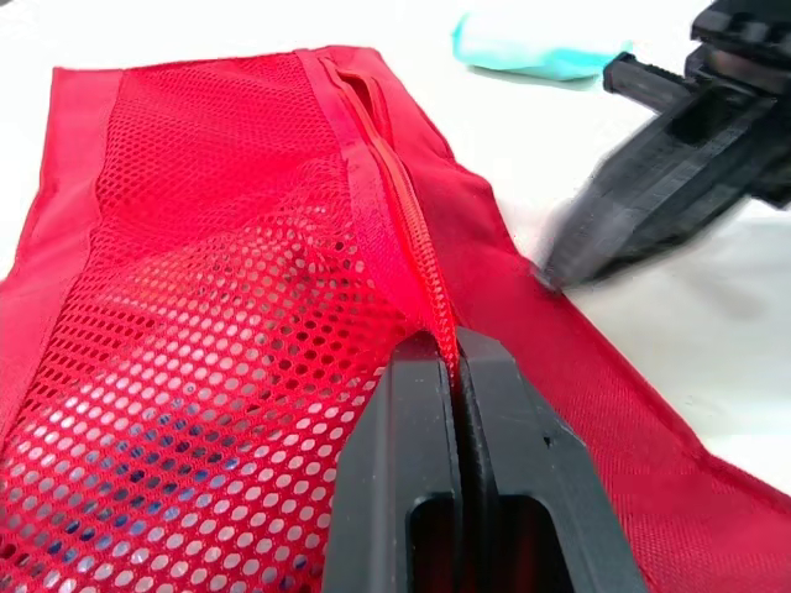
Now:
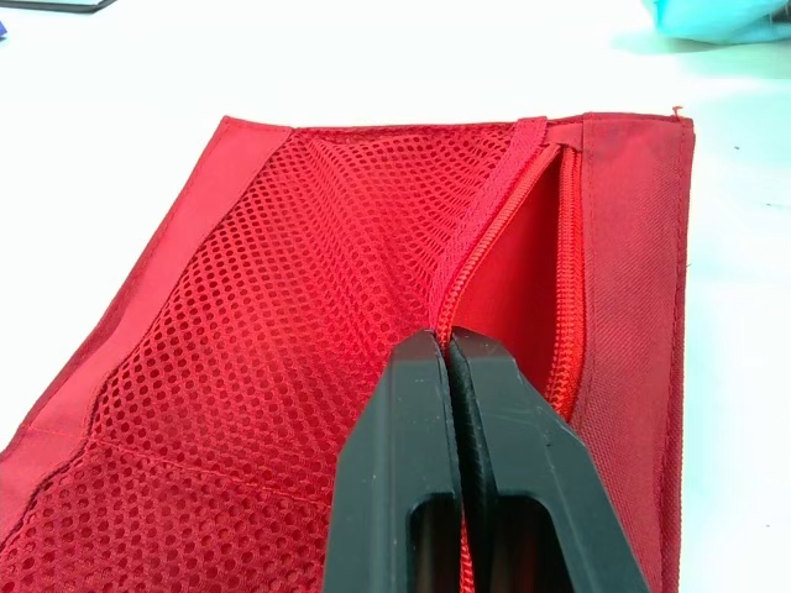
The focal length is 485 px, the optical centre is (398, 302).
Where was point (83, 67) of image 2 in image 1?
out of view
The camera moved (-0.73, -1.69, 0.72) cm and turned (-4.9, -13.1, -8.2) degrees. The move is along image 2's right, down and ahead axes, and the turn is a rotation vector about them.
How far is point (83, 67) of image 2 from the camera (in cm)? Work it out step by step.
In image 1: out of view, so can't triangulate
Estimated depth ~ 31.2 cm
